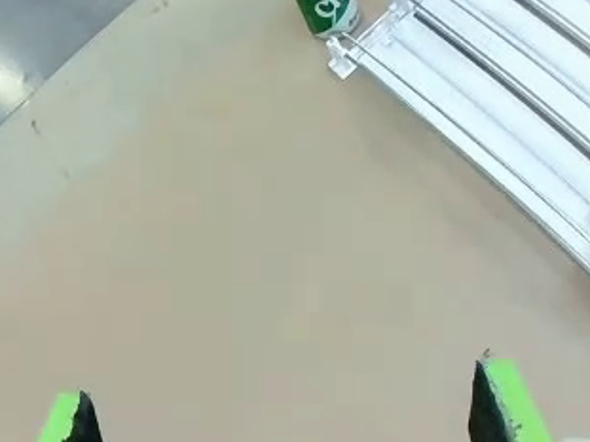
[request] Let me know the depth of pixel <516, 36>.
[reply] 56.0 cm.
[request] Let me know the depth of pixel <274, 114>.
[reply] 60.5 cm.
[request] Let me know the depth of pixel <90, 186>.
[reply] 63.4 cm.
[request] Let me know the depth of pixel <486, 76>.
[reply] 55.6 cm.
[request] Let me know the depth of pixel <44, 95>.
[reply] 187.9 cm.
